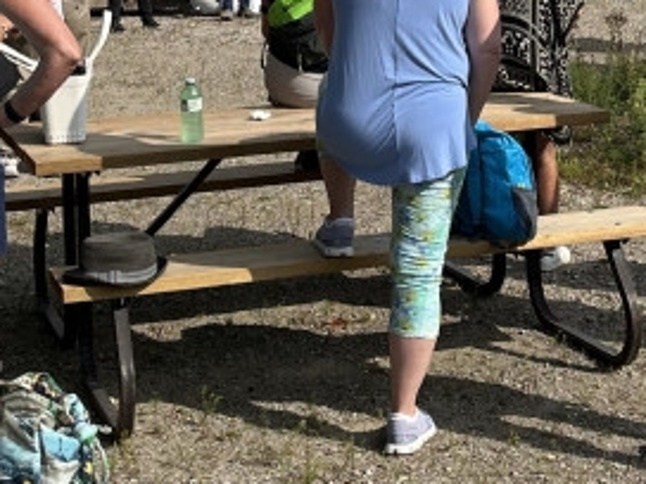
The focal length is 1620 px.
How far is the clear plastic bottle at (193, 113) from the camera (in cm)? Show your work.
Opposite edges: (190, 76), (192, 143)
Physical size ≈ 21.2 cm
Size in pixels = √((192 - 190)² + (143 - 76)²) = 67 px
Distance from the camera = focal length × physical size / size in pixels = 1620 × 21.2 / 67 = 512.6 cm
